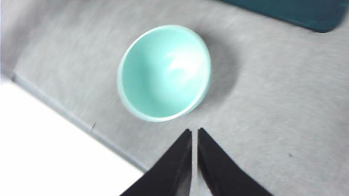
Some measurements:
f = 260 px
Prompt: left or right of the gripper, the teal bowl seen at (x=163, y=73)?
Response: Left

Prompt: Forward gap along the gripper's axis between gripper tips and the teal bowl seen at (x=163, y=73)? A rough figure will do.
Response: Approx. 0.25 m

